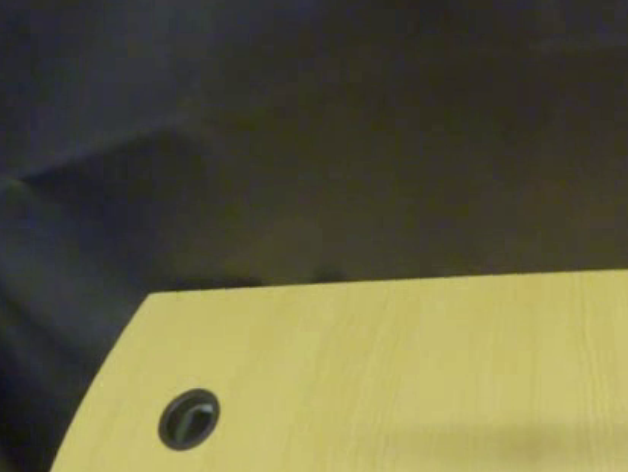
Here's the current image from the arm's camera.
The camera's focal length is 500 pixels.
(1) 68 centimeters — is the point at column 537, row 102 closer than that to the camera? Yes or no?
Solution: Yes.
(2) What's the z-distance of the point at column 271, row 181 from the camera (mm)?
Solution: 389
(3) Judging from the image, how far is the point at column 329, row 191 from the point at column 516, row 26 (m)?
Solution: 0.189
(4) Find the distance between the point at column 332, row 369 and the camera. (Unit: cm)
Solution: 33.9
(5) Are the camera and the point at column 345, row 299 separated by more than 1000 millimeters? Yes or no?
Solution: No.
